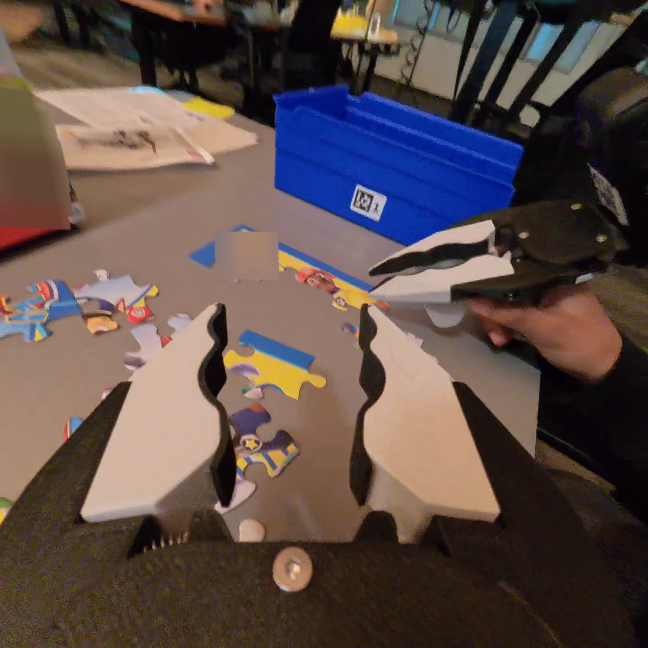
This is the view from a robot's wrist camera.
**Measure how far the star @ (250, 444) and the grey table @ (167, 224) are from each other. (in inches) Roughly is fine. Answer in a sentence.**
Measured in 3D, the distance from the star @ (250, 444) to the grey table @ (167, 224) is 10 inches.

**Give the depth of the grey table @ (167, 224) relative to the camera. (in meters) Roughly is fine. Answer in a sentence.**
The distance from the camera to the grey table @ (167, 224) is 0.34 meters.

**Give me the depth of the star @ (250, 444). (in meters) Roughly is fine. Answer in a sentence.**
The depth of the star @ (250, 444) is 0.20 meters.

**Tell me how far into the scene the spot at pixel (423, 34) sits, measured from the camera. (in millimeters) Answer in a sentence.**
The spot at pixel (423, 34) sits 4810 millimeters from the camera.

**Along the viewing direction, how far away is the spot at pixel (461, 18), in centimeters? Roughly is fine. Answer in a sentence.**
The spot at pixel (461, 18) sits 536 centimeters from the camera.

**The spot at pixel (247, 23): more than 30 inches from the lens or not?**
Yep

